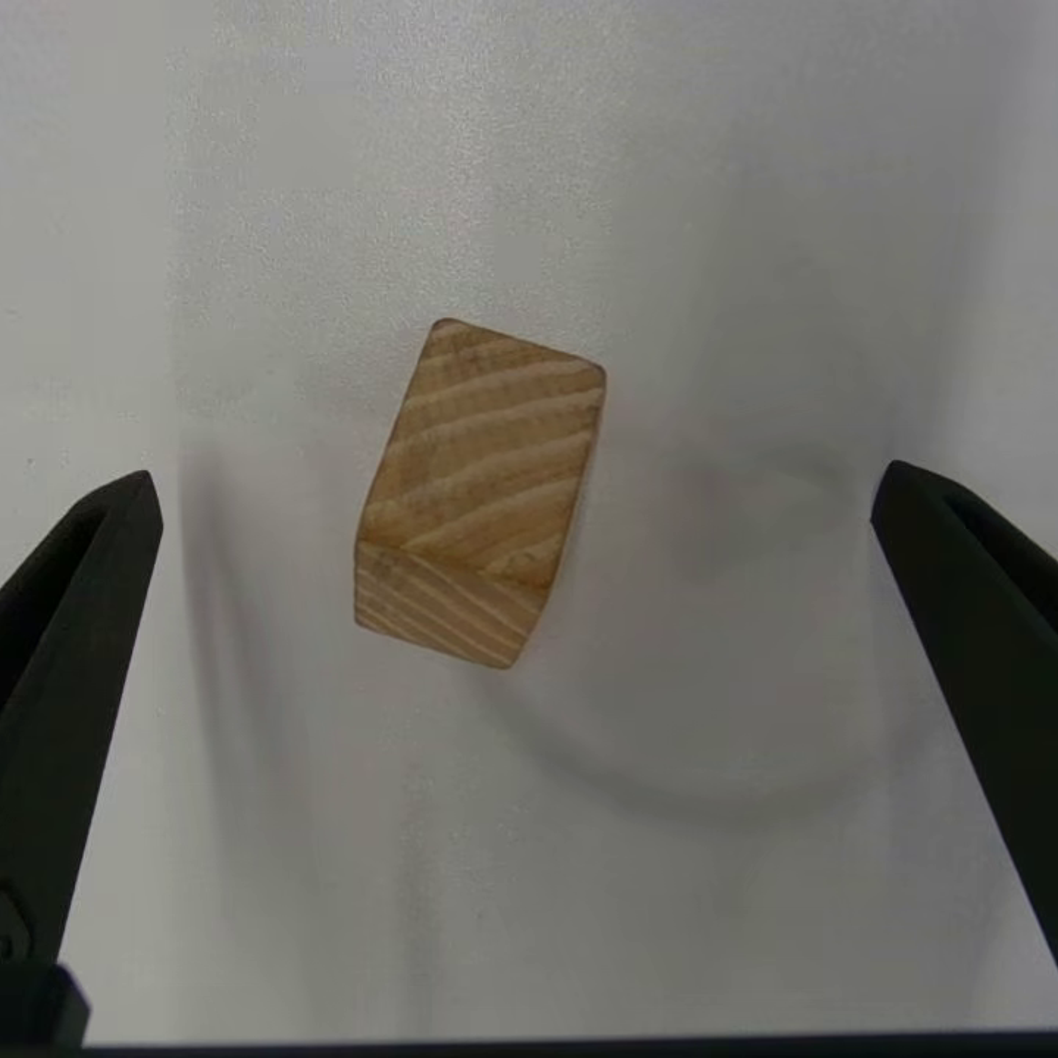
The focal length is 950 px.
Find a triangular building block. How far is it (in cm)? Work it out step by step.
Location: (475, 491)
Opposite edges: (379, 464), (574, 524)
Size in the image = √((574 − 379)² + (524 − 464)²) = 204 px
Actual size ≈ 2.6 cm
Depth = focal length × actual size ÷ size in the image = 950 × 2.6 ÷ 204 = 12.1 cm
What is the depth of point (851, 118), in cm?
11.5
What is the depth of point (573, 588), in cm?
14.0
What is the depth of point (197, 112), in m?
0.12
